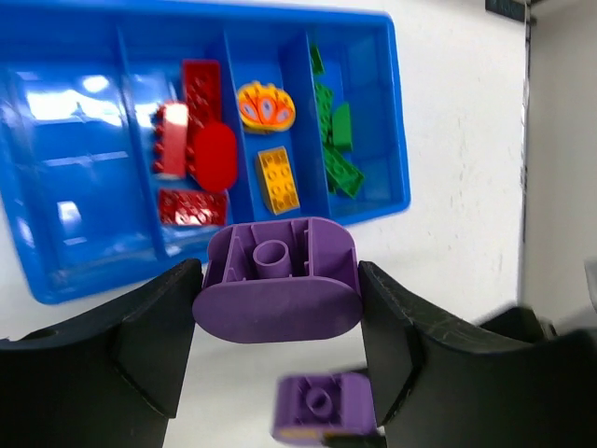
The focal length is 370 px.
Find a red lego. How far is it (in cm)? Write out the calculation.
Position in the image: (183, 207)
Edges: (193, 190), (193, 225)
Apparent size = 225 - 190 = 35 px
Actual size ≈ 3.2 cm
Depth = focal length * actual size / apparent size = 370 * 3.2 / 35 = 33.8 cm
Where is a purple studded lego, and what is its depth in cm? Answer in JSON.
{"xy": [281, 284], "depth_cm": 11.9}
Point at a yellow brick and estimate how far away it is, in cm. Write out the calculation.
Position in the image: (276, 181)
Edges: (269, 149), (284, 212)
Apparent size = sqrt((284 - 269)^2 + (212 - 149)^2) = 65 px
Actual size ≈ 6.6 cm
Depth = focal length * actual size / apparent size = 370 * 6.6 / 65 = 37.6 cm
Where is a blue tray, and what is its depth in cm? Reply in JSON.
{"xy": [90, 67], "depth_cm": 30.6}
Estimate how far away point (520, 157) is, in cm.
63.7
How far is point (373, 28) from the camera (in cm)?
36.4
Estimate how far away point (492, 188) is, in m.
0.605
